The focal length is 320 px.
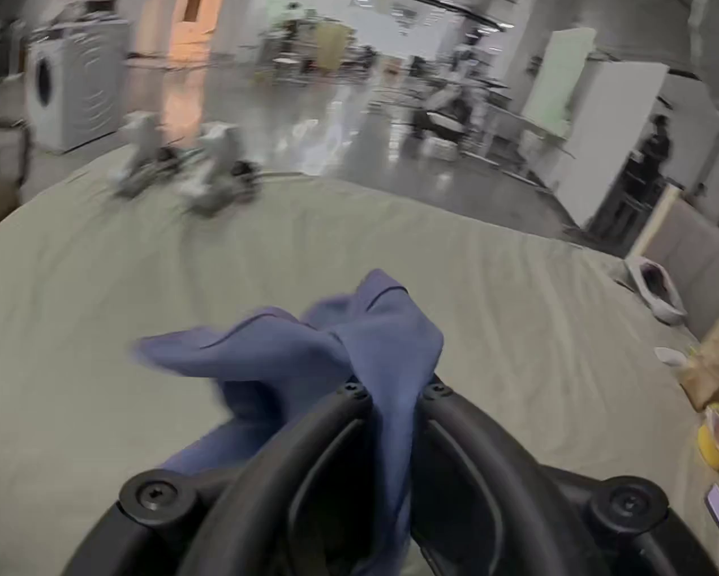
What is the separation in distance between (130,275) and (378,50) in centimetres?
693.2

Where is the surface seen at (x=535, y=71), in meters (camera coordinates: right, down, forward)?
(2.965, -3.632, 4.027)

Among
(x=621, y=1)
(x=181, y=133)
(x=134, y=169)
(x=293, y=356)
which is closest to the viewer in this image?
(x=293, y=356)

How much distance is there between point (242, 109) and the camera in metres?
3.25

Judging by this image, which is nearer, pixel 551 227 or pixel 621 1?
pixel 551 227

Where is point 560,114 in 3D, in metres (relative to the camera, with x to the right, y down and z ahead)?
(2.311, -1.953, 2.827)

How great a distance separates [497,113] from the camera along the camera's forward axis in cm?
344.6

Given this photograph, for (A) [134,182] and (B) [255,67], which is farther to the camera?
(B) [255,67]

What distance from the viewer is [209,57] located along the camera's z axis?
497.7 centimetres

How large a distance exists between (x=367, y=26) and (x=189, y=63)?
3804 mm

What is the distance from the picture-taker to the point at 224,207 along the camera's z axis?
71.1cm

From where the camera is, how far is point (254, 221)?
698 millimetres

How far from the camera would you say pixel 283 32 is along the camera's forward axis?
459.6 cm

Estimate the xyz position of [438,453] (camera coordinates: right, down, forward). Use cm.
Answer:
(1.9, 4.4, 7.7)

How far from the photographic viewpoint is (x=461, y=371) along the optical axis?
498 mm

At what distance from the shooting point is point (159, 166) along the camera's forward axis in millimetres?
703

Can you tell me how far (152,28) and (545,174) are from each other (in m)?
7.71

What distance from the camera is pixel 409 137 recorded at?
3700 mm

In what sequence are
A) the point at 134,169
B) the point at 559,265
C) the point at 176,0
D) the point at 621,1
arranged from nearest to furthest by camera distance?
the point at 134,169
the point at 559,265
the point at 621,1
the point at 176,0

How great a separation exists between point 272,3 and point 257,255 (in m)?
6.89

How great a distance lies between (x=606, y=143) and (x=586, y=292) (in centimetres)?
255.4

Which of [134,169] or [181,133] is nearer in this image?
[134,169]

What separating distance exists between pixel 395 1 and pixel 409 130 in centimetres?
365.1
